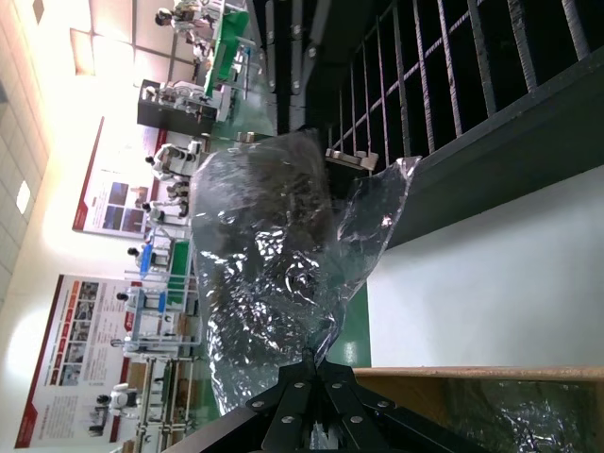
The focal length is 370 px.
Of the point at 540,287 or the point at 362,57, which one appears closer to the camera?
the point at 540,287

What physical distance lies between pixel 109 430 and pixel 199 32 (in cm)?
692.6

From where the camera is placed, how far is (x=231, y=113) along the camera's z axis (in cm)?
657.9

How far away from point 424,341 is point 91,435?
7770mm

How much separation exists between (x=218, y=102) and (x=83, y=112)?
3498 millimetres

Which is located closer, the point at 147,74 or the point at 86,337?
the point at 86,337

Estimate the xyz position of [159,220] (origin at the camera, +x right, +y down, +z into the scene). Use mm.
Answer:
(-2611, -83, 6872)

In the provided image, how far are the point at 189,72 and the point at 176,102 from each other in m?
2.362

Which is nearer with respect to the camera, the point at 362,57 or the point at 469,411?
the point at 469,411

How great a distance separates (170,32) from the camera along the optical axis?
762.3cm

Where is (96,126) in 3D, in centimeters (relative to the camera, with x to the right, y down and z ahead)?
(-432.2, -208.6, 782.8)

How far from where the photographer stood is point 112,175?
7681 mm

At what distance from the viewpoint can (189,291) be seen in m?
6.499

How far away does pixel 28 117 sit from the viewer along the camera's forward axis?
616.2 centimetres

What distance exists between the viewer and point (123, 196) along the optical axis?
7634 millimetres

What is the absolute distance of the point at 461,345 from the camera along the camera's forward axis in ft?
1.559

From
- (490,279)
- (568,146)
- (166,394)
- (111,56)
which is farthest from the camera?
(111,56)

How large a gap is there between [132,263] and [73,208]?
1.577m

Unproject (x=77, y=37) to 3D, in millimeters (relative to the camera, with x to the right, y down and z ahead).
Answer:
(-4550, -3850, 7514)

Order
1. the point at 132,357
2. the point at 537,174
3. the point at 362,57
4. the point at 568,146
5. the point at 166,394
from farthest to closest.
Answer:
1. the point at 132,357
2. the point at 166,394
3. the point at 362,57
4. the point at 537,174
5. the point at 568,146

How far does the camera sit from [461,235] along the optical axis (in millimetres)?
505

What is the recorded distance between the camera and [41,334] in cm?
642.8

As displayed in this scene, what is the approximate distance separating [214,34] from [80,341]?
5.759 meters
